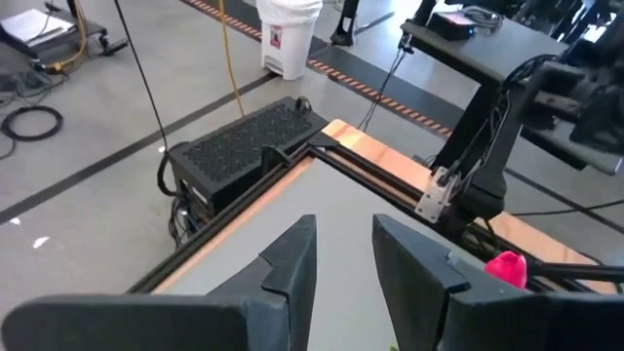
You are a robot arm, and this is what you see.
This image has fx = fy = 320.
Prompt: Am I right that the spot at (74, 100) is closer to the camera than the spot at (180, 158), or not?
[a] Yes
[b] No
Response: b

Prompt: what is distance of the spot at (165, 90) to the camera
[a] 216cm
[b] 466cm
Response: a

Prompt: Let me know the depth of the spot at (49, 192).
[a] 99cm
[b] 149cm
Response: b

Prompt: Under 100cm from the camera, the spot at (273, 58)?
[a] Yes
[b] No
Response: b

